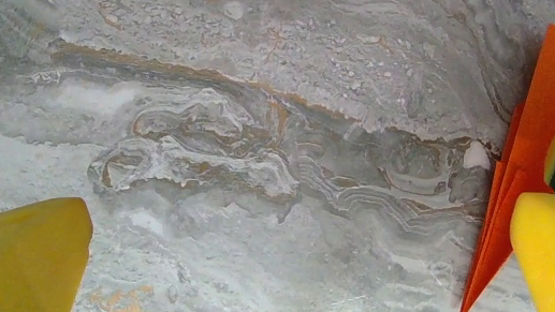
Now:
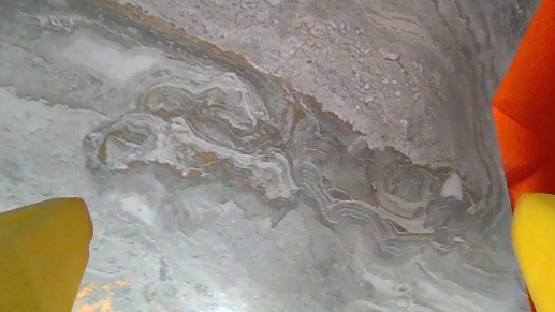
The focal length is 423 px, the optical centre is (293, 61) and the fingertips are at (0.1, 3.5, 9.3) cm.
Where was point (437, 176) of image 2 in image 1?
[454, 148]
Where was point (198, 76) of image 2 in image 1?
[177, 97]
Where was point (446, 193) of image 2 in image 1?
[469, 164]
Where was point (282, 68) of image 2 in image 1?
[257, 74]
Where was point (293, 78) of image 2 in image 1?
[271, 81]
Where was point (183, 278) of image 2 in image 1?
[200, 278]
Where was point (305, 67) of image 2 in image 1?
[280, 68]
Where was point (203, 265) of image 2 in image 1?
[218, 265]
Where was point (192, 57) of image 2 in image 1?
[169, 81]
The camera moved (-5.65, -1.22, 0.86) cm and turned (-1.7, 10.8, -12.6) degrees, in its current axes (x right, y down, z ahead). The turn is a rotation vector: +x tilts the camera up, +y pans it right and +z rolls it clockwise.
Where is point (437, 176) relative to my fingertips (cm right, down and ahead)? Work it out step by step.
Match in image 1: (454, 148)
Lens distortion: small
Without the rotation = (454, 148) rotated by (1.7, -10.8, 12.6) degrees = (348, 154)
Disparity in x = 348 − 437 = -89 px
Pixels from centre = 348 − 293 = 55 px
Depth = (focal length × move right − pixels from centre × move ahead) ÷ disparity = (423 × (-5.65) − 55 × 0.86) ÷ (-89) = (-2389.95 − 47.3) ÷ (-89) = -2437.25 ÷ (-89) = 27.4 cm
Right of the camera ≈ 9.5 cm
Down from the camera ≈ 7.5 cm
Offset = (right, down, depth) − fingertips = (9.5, 7.5, 27.4) − (0.1, 3.5, 9.3) = (9.4, 4.0, 18.1) cm
Is that point where the fingertips would close? no
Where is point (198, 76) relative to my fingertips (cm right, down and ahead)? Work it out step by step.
Match in image 1: (177, 97)
Lens distortion: small
Without the rotation = (177, 97) rotated by (1.7, -10.8, 12.6) degrees = (82, 49)
Disparity in x = 82 − 198 = -116 px
Pixels from centre = 82 − 293 = -211 px
Depth = (focal length × move right − pixels from centre × move ahead) ÷ disparity = (423 × (-5.65) − (-211) × 0.86) ÷ (-116) = (-2389.95 − (-181.46)) ÷ (-116) = -2208.49 ÷ (-116) = 19.0 cm
Right of the camera = (x − centre x) × depth ÷ focal length = (198 − 293) × 19.0 ÷ 423 = -4.3 cm
Down from the camera = (y − centre y) × depth ÷ focal length = (76 − 61) × 19.0 ÷ 423 = 0.7 cm
Offset = (right, down, depth) − fingertips = (-4.3, 0.7, 19.0) − (0.1, 3.5, 9.3) = (-4.4, -2.8, 9.7) cm
Is that point where the fingertips would close? no
